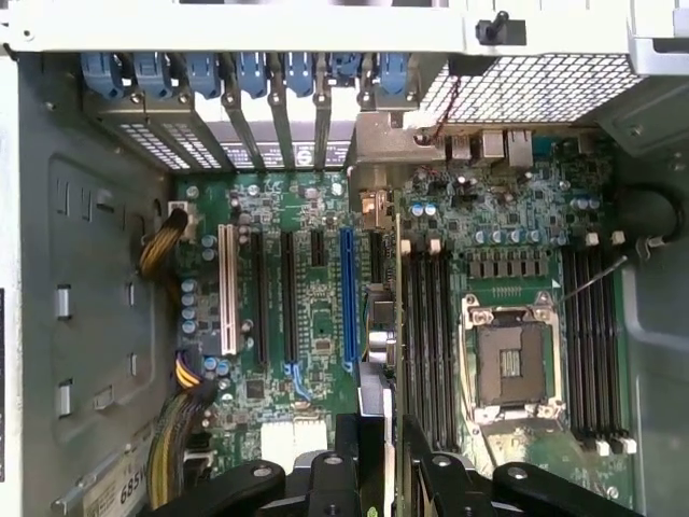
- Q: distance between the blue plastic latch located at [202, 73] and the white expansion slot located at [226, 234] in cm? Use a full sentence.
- From the blue plastic latch located at [202, 73] to the white expansion slot located at [226, 234] it is 12.5 centimetres.
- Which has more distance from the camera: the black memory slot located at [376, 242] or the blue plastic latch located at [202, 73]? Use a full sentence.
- Comparing how far the blue plastic latch located at [202, 73] and the black memory slot located at [376, 242] are from the camera, the farther is the black memory slot.
